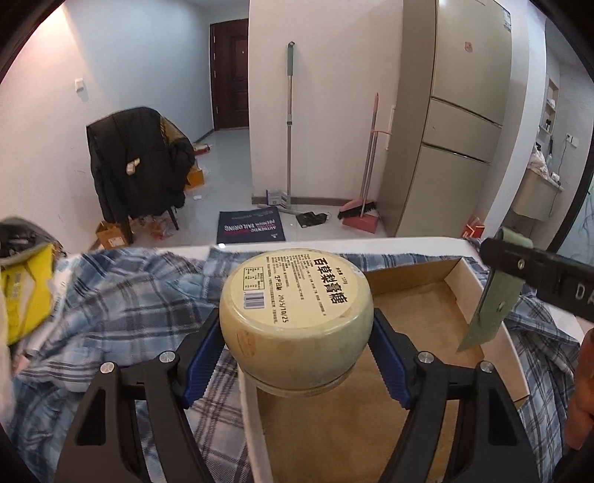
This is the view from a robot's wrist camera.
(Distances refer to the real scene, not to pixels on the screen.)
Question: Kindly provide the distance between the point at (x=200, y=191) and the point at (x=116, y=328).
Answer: That's roughly 1972 millimetres.

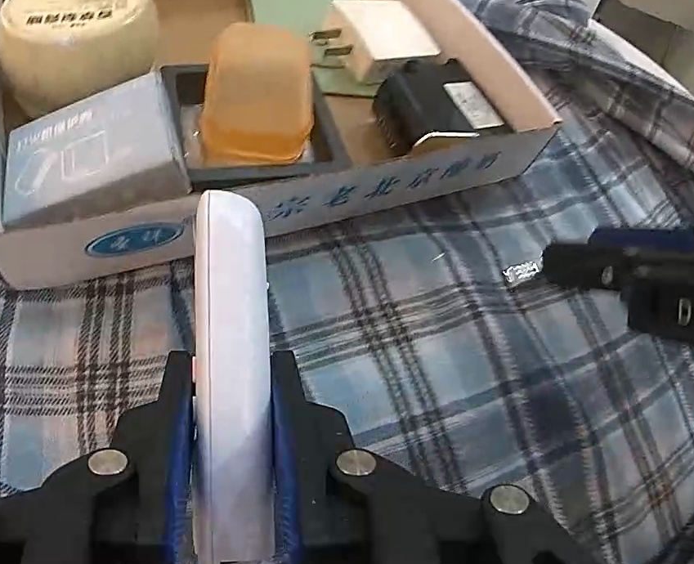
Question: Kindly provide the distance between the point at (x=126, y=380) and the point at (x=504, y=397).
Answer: That's roughly 134 millimetres.

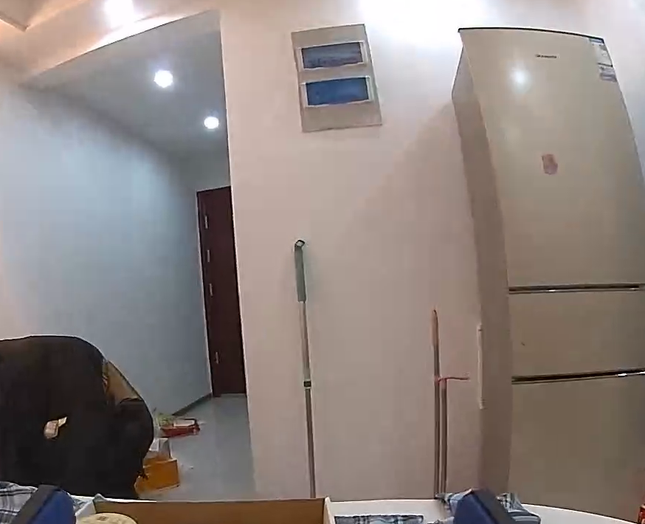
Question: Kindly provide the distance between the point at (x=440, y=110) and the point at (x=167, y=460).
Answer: That's roughly 2173 millimetres.

